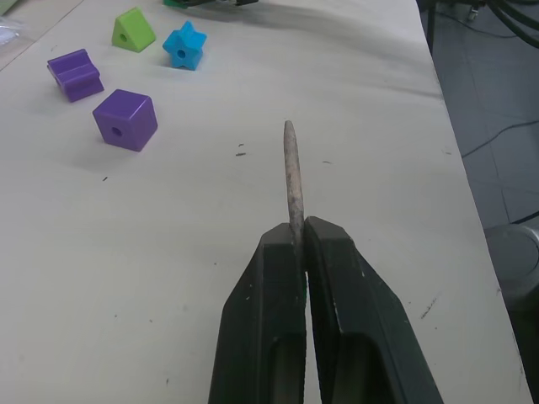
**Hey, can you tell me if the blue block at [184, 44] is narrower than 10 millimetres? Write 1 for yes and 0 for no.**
0

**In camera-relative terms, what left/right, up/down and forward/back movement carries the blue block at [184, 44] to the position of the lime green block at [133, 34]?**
Left 56 millimetres, then up 23 millimetres, then forward 28 millimetres

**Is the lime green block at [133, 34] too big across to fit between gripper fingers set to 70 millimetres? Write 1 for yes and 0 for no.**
0

